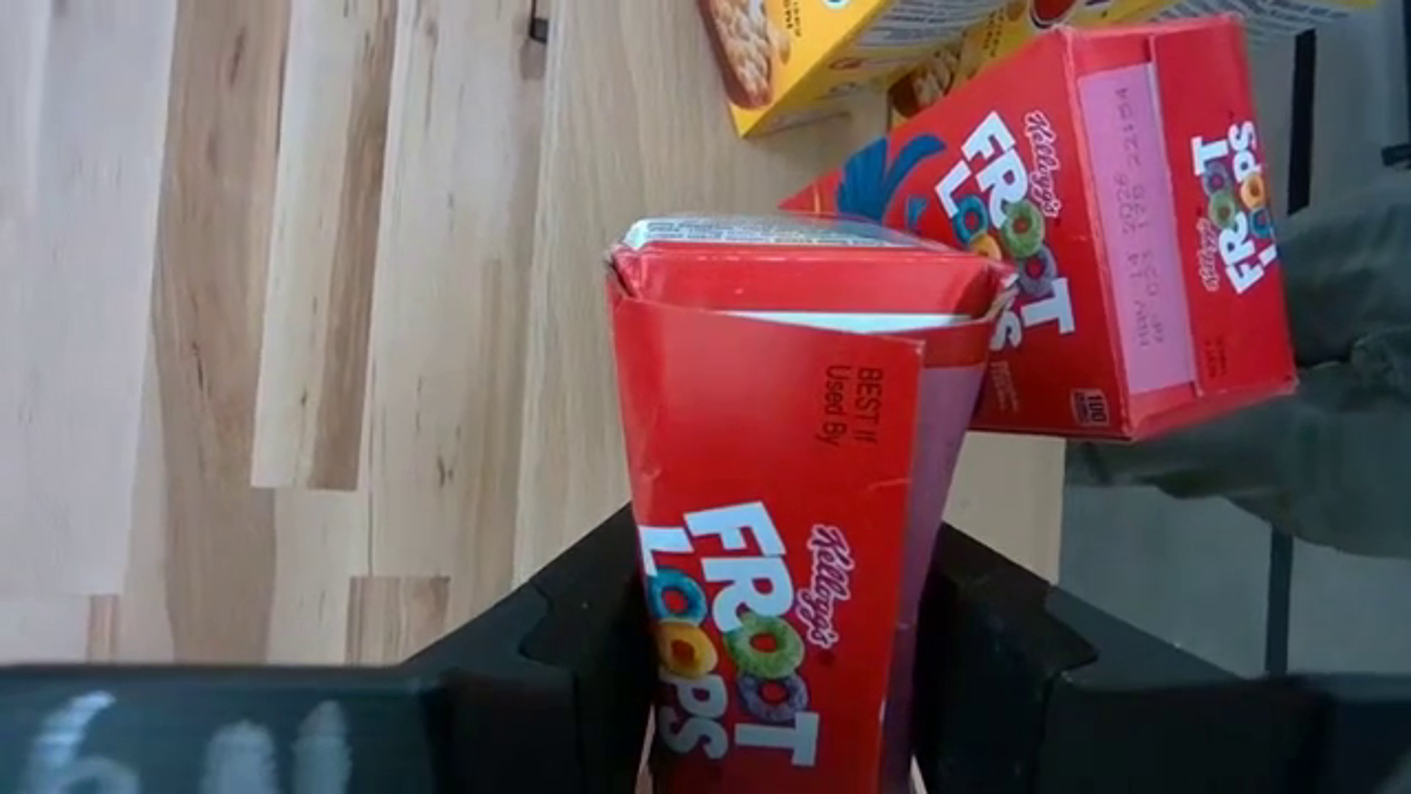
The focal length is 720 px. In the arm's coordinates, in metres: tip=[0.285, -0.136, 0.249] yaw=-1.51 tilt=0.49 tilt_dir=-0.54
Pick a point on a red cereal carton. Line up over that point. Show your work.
Red cereal carton: at (770, 508)
Spot straight below the gripper: (582, 466)
Gap right in the image ≈ -0.017 m (as if seen from straight overhead; perspective puts the point's pixel right of the landing spot)
Gap up in the image ≈ 0.007 m (as if seen from straight overhead; perspective puts the point's pixel below the landing spot)
Image right, in the arm's axes = (cos(yaw), sin(yaw)) = (cos(-1.51), sin(-1.51)) = (0.061, -0.998)
Image up, in the arm's axes = (-sin(yaw), cos(yaw)) = (0.998, 0.061)
Move = gap right * image right + gap up * image up = -0.017 * (0.061, -0.998) + 0.007 * (0.998, 0.061) = (0.006, 0.017) m
Target = tip + move = (0.285, -0.136) + (0.006, 0.017) = (0.291, -0.119) m
Distance to move = sqrt(0.006^2 + 0.017^2) = 0.018 m
Already lined up (within 0.02 m)? 0.018 < 0.02, so yes
